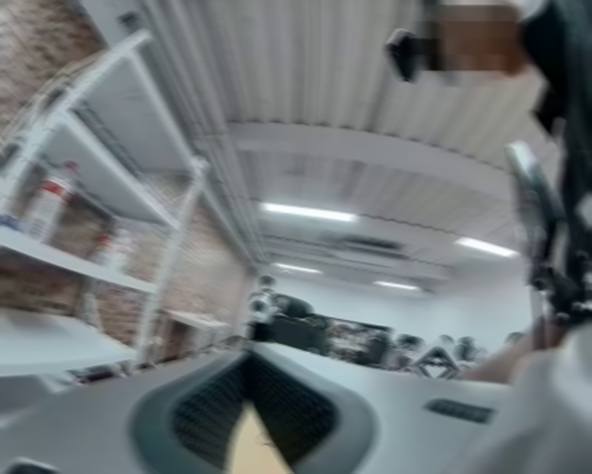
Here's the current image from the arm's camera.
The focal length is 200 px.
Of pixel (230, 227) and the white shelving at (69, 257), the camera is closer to the white shelving at (69, 257).
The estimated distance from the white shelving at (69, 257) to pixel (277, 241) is 4.44 m.
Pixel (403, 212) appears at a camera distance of 3.24 m.
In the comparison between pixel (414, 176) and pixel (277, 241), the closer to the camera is pixel (414, 176).
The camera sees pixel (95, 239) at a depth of 0.97 m.
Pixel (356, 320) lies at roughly 4.78 m from the camera.
